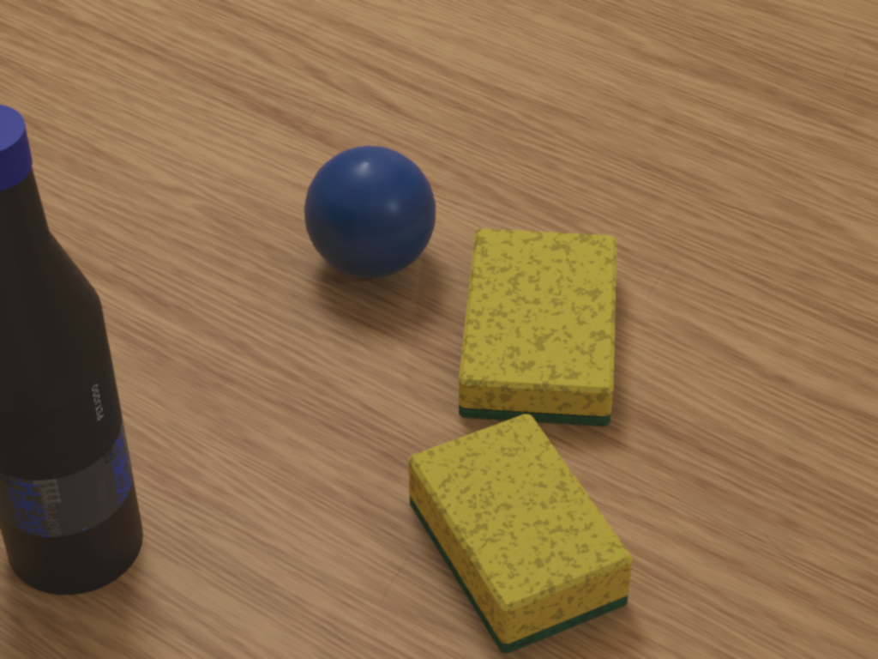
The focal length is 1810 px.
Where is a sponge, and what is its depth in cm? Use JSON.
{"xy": [519, 533], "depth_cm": 76.7}
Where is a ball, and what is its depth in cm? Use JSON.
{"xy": [369, 211], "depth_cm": 88.2}
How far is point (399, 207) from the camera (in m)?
0.886
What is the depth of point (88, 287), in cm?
70.7
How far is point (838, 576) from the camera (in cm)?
79.1
